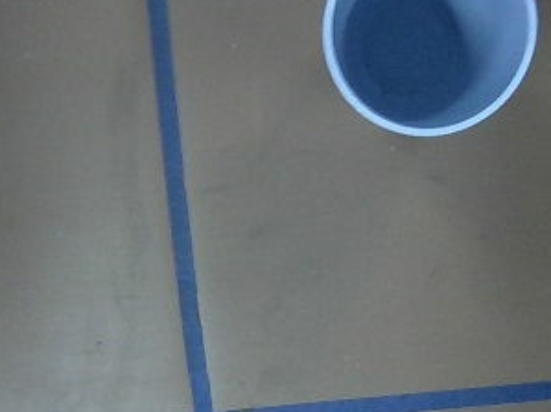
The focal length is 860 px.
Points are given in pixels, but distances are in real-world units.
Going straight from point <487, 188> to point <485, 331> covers 74 millimeters.
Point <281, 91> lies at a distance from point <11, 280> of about 168 millimeters.
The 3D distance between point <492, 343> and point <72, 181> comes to 229 millimeters.
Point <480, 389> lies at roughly 436 millimeters from the camera.
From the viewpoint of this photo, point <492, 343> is 433 millimeters away.
